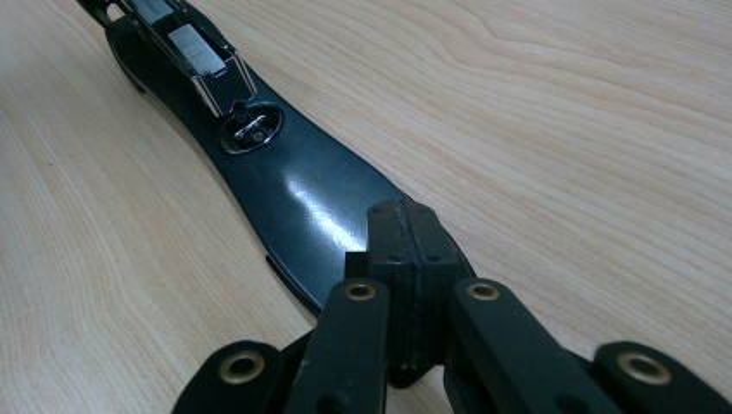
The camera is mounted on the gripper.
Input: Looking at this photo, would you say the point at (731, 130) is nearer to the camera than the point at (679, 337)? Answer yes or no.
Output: no
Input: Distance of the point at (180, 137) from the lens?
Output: 17.6 centimetres
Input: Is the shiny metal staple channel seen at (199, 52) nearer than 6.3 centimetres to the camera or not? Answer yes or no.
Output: no
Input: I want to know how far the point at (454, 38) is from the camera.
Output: 18.6 centimetres
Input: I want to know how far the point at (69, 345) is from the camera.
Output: 12.9 centimetres
